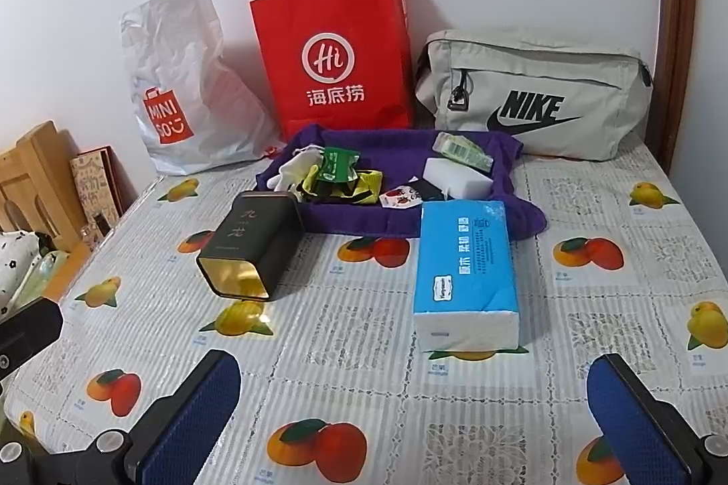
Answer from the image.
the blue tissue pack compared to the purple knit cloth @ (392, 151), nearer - the blue tissue pack
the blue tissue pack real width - 0.084 m
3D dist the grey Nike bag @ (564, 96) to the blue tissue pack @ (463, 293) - 0.379 m
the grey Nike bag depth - 0.556 m
